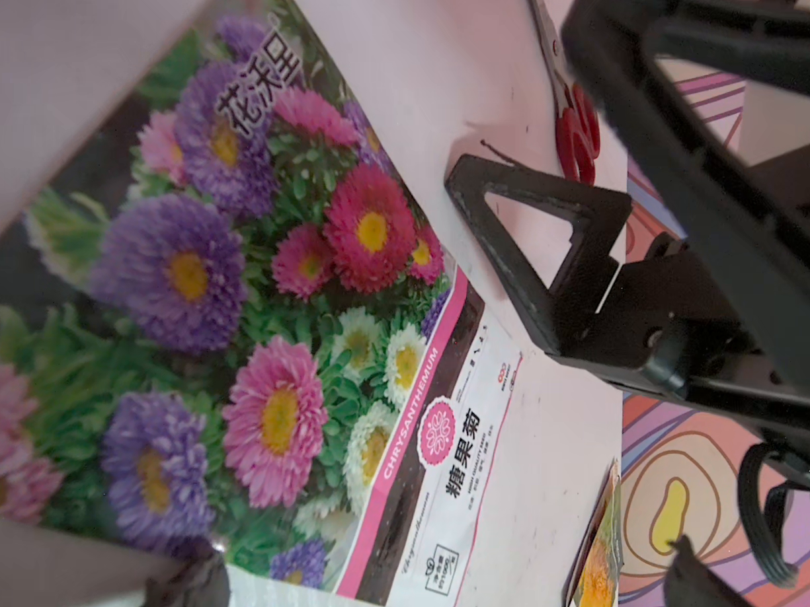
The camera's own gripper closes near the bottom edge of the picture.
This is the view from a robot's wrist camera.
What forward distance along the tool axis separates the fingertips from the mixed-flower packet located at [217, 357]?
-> 19 mm.
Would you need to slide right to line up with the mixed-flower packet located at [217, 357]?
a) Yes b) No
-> b
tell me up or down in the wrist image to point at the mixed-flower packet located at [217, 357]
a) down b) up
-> b
